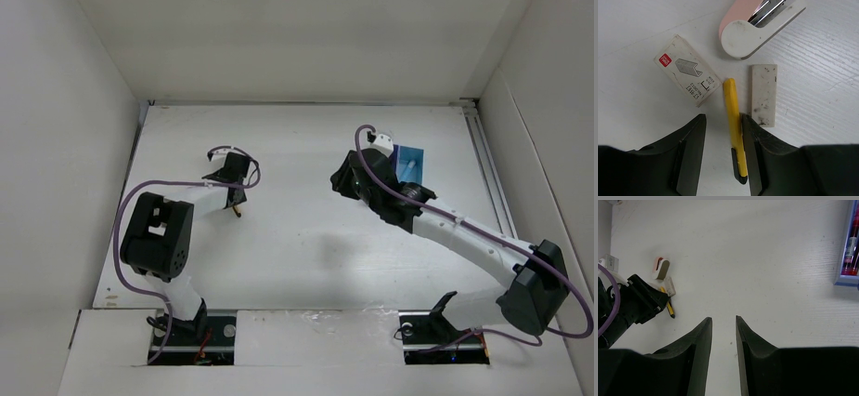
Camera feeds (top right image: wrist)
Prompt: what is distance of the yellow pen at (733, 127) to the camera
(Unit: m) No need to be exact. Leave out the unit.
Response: 0.15

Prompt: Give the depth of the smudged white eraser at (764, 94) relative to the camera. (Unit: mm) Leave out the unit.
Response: 133

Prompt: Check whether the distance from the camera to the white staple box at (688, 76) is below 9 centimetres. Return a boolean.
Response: False

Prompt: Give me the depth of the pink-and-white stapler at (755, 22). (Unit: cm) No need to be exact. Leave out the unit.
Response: 11

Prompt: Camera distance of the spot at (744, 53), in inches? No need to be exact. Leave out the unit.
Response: 5

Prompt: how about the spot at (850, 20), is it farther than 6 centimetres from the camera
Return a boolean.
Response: True

